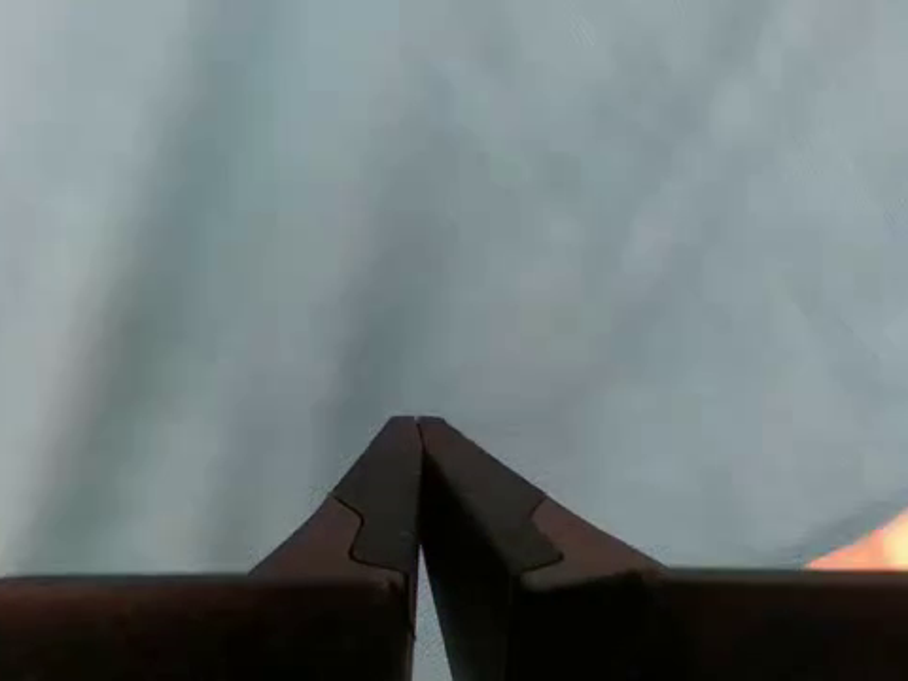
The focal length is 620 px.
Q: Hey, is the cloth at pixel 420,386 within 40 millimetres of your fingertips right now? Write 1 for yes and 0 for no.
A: 1
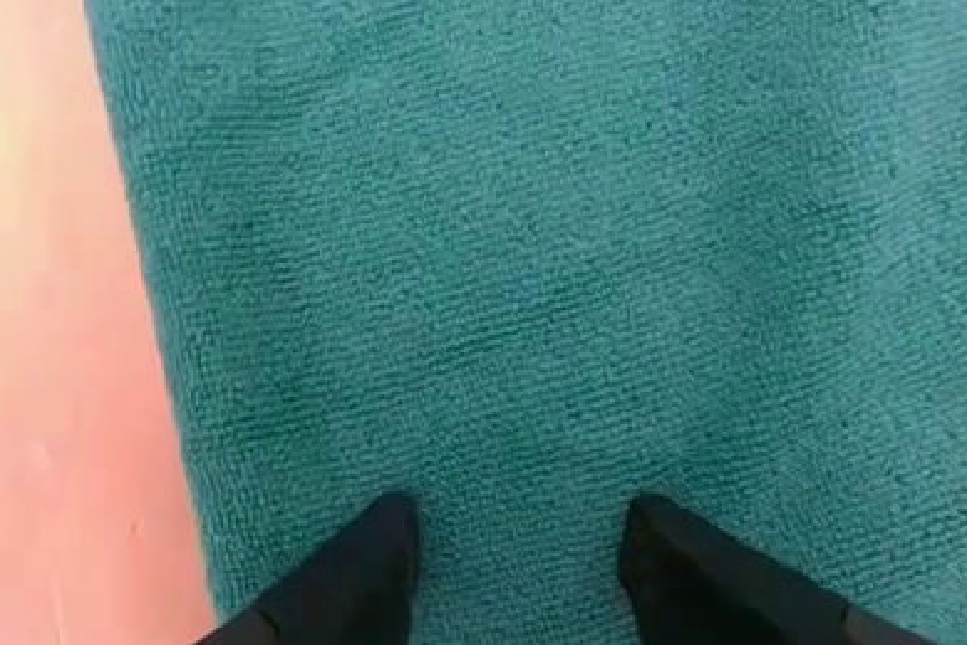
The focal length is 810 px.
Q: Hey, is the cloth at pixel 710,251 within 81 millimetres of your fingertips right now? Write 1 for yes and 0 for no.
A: 1
